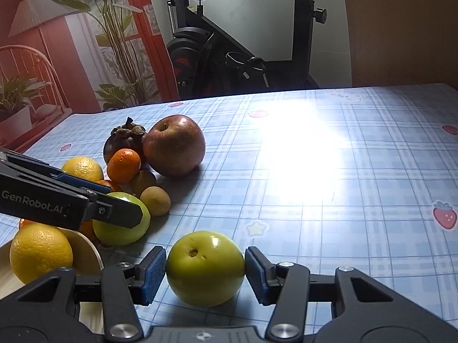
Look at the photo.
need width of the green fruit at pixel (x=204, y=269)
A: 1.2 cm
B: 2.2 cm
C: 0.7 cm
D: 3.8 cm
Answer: D
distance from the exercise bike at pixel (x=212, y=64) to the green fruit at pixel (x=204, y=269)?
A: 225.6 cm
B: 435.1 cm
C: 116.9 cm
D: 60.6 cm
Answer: C
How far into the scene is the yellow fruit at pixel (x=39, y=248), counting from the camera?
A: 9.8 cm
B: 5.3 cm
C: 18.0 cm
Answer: C
